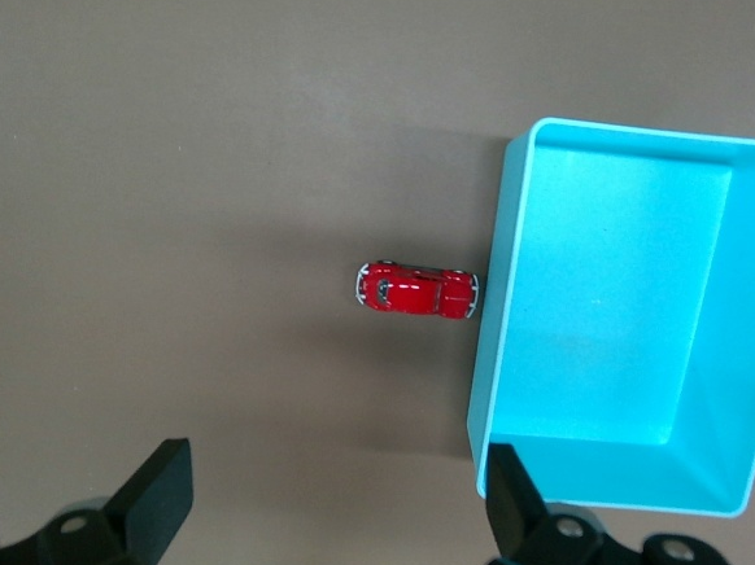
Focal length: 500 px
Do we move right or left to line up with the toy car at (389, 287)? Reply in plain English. To center on the toy car at (389, 287), the arm must translate right.
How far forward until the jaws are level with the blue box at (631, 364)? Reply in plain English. For the fingertips to be even with the blue box at (631, 364), the arm must advance 34 cm.
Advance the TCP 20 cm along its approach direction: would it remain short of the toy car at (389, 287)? yes
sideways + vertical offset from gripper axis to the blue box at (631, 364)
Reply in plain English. To center the blue box at (631, 364) on the tool axis, the gripper moves 28 cm to the right and 8 cm down.
